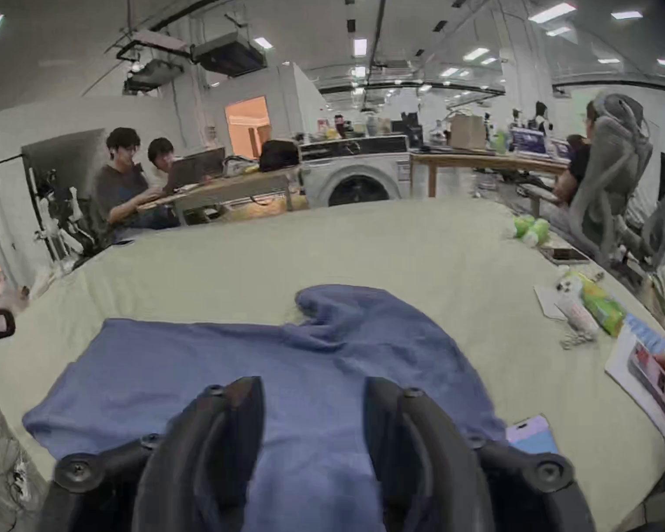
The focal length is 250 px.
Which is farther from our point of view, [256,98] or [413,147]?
[256,98]

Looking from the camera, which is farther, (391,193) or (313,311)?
(391,193)

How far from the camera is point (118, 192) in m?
1.18

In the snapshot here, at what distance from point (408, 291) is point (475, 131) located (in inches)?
47.13

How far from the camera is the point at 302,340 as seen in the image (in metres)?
0.32

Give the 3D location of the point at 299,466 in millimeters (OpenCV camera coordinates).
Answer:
(-26, 184, 178)

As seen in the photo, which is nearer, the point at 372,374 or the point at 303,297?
the point at 372,374

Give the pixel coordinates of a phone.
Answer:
[529,434]

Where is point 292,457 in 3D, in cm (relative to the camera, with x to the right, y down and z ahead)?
(-3.4, 18.0, 18.7)

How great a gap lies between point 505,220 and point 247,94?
20.980 feet

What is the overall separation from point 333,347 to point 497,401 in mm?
211

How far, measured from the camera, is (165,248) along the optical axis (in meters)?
0.82

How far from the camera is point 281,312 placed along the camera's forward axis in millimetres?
402

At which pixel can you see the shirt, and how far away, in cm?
(256, 354), 31.0 cm

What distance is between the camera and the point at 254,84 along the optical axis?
15.714 feet

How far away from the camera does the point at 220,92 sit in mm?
4813

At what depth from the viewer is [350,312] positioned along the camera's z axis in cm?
35.8

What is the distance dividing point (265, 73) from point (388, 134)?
5.50m

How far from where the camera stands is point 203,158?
4.436 feet
